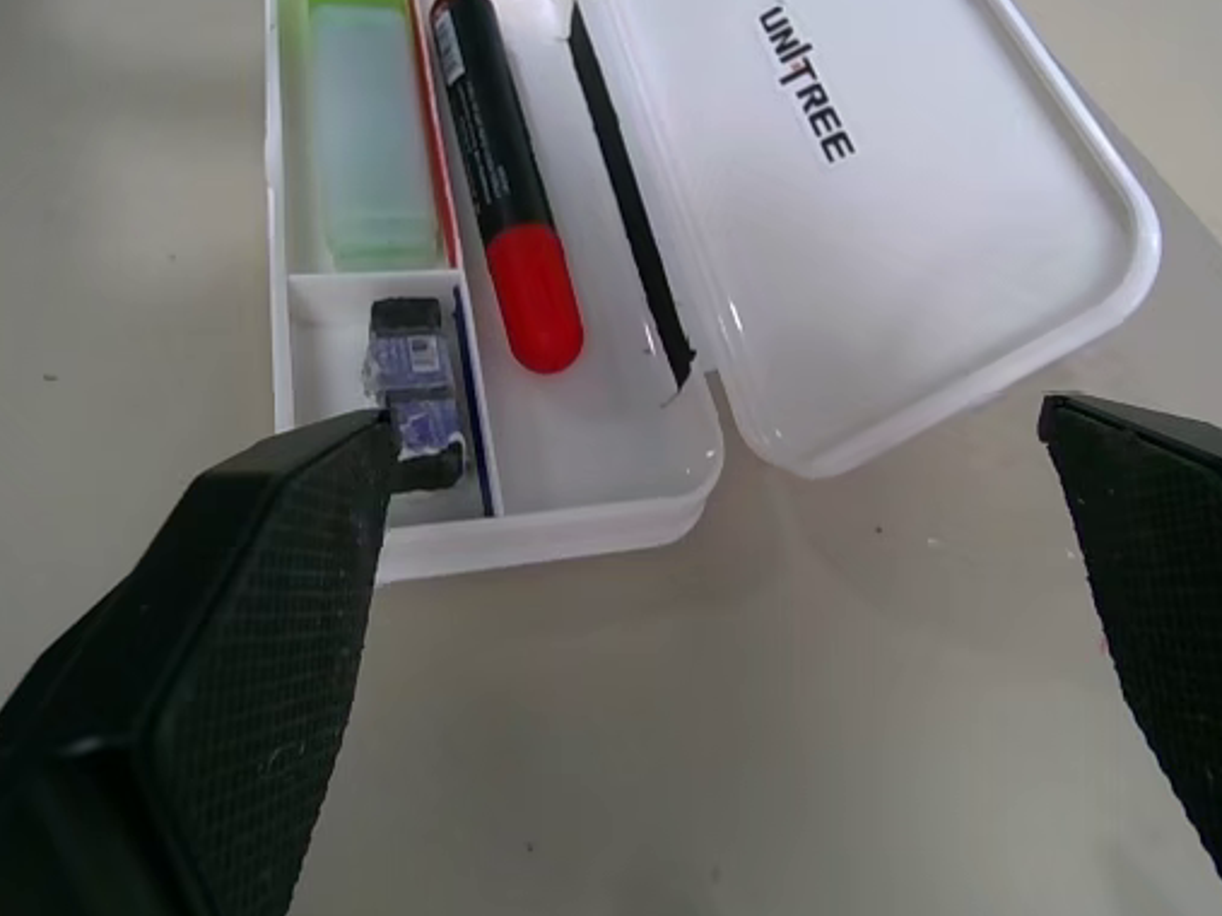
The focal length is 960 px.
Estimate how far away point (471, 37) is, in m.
0.251
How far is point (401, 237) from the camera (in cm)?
22.4
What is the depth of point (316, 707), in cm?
7.6
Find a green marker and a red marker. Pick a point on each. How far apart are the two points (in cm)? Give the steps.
Green marker: at (362, 92), depth: about 24.4 cm
Red marker: at (497, 172), depth: about 22.6 cm
Offset in the image plane: about 4.5 cm
Depth offset = 24.4 - 22.6 = 1.8 cm
Straight-line distance = sqrt(offset in the image plane^2 + depth offset^2) = sqrt(4.5^2 + 1.8^2) = 4.8 cm
